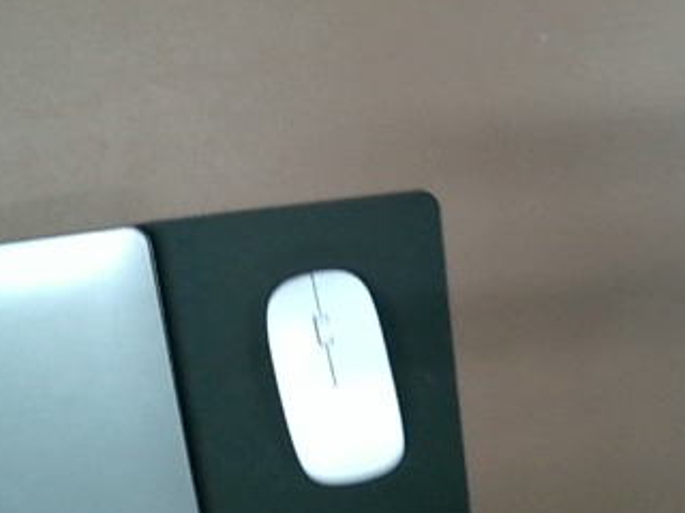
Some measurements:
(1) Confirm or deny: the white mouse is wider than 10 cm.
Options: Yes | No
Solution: No
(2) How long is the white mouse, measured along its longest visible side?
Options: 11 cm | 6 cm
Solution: 11 cm
